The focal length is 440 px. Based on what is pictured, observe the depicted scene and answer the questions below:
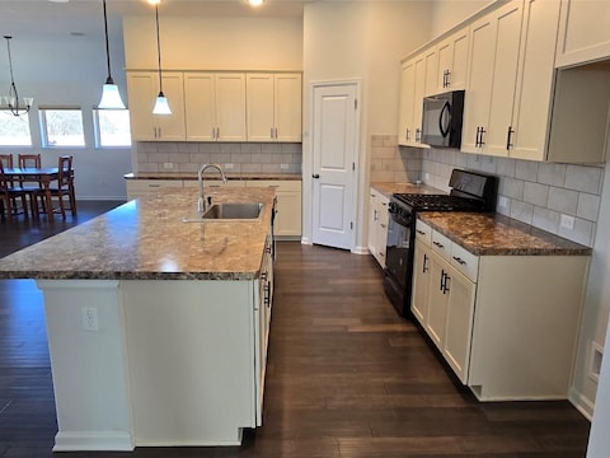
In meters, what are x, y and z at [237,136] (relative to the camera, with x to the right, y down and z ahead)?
(-0.97, -1.31, 6.31)

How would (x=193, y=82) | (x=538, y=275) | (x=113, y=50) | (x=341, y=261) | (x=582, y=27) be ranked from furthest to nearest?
(x=113, y=50), (x=193, y=82), (x=341, y=261), (x=538, y=275), (x=582, y=27)

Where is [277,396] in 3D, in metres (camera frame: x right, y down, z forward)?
(-0.16, 0.96, 2.55)

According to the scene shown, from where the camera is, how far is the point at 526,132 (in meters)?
2.49

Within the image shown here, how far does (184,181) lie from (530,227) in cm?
448

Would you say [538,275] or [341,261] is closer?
[538,275]

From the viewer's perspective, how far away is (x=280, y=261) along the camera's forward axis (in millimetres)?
5216

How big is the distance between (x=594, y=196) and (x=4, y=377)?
11.8ft

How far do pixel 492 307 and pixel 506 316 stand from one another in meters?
0.09

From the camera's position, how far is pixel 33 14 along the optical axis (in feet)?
19.3

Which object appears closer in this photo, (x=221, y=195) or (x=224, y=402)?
(x=224, y=402)

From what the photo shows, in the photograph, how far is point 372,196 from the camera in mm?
5207

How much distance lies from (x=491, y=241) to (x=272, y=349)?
160 centimetres

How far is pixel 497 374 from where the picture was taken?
2500mm

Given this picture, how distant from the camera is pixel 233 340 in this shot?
2.04m

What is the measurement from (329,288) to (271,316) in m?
0.88

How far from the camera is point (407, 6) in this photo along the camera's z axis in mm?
4999

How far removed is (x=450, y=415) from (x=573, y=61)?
6.15 feet

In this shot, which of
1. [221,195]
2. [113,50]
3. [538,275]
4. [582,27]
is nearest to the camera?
[582,27]

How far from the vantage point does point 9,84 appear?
899cm

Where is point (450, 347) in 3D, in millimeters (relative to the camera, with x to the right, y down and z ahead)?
(892, 730, 2729)

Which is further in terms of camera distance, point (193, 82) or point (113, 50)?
point (113, 50)

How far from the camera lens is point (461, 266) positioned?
2.55 metres
